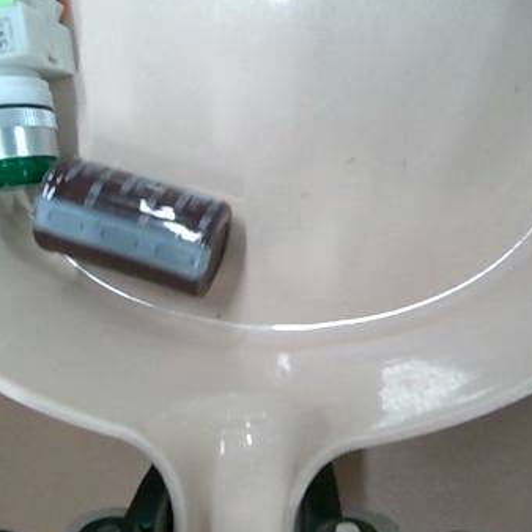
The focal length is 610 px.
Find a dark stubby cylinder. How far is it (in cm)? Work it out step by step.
Location: (133, 227)
Opposite edges: (115, 270), (144, 178)
Span in the image = √((144 − 115)² + (270 − 178)²) = 96 px
Real span ≈ 2.9 cm
Depth = focal length × real span ÷ span in the image = 610 × 2.9 ÷ 96 = 18.4 cm
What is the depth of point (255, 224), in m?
0.197
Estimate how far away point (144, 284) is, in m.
0.198
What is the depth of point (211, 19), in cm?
19.3
